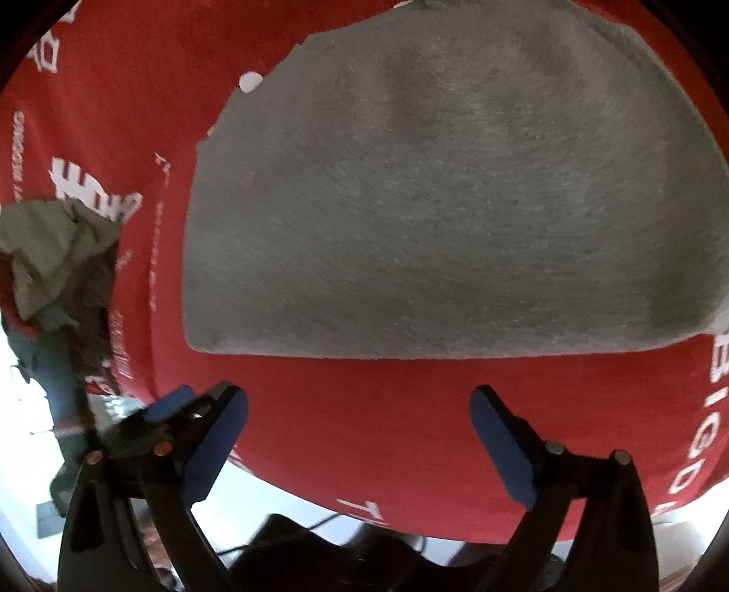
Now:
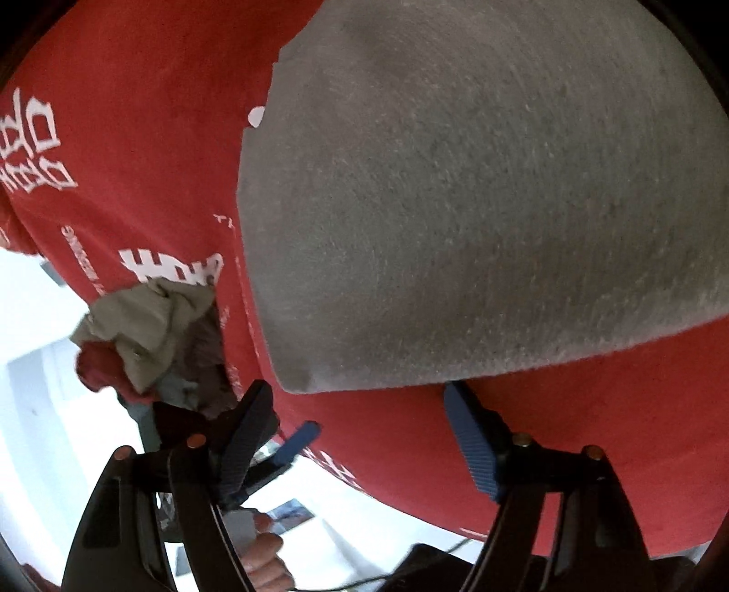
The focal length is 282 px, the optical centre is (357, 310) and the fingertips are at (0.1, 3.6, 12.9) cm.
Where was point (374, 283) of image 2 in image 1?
[322, 269]
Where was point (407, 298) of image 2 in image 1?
[348, 289]
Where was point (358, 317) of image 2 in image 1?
[297, 293]
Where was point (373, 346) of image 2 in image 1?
[305, 320]
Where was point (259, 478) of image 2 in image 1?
[135, 437]
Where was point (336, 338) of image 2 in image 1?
[267, 307]
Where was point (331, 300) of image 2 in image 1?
[274, 273]
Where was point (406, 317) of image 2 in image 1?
[343, 303]
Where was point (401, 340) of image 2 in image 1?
[334, 320]
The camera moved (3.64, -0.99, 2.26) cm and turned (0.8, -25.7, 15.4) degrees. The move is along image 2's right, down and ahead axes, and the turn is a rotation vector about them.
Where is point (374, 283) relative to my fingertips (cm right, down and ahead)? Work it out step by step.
Same point in image 1: (322, 269)
Lens distortion: small
Without the rotation = (322, 269) rotated by (-0.8, 25.7, -15.4) degrees = (441, 265)
Disparity in x = 441 - 374 = 67 px
Pixels from centre = 441 - 357 = 84 px
Depth = (focal length * move right - pixels from centre * move ahead) / disparity = (282 * 3.64 - 84 * 2.26) / 67 = (1026.48 - 189.84) / 67 = 836.64 / 67 = 12.5 cm
Right of the camera = (x - centre x) * depth / focal length = (374 - 357) * 12.5 / 282 = 0.8 cm
Down from the camera = (y - centre y) * depth / focal length = (283 - 310) * 12.5 / 282 = -1.2 cm
Offset = (right, down, depth) - fingertips = (0.8, -1.2, 12.5) - (0.1, 3.6, 12.9) = (0.7, -4.8, -0.4) cm
Between the fingers? no
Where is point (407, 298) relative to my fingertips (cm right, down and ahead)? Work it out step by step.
Same point in image 1: (348, 289)
Lens distortion: small
Without the rotation = (348, 289) rotated by (-0.8, 25.7, -15.4) degrees = (475, 277)
Disparity in x = 475 - 407 = 68 px
Pixels from centre = 475 - 357 = 118 px
Depth = (focal length * move right - pixels from centre * move ahead) / disparity = (282 * 3.64 - 118 * 2.26) / 68 = (1026.48 - 266.68) / 68 = 759.8 / 68 = 11.2 cm
Right of the camera = (x - centre x) * depth / focal length = (407 - 357) * 11.2 / 282 = 2.0 cm
Down from the camera = (y - centre y) * depth / focal length = (298 - 310) * 11.2 / 282 = -0.5 cm
Offset = (right, down, depth) - fingertips = (2.0, -0.5, 11.2) - (0.1, 3.6, 12.9) = (1.9, -4.1, -1.7) cm
Between the fingers? no
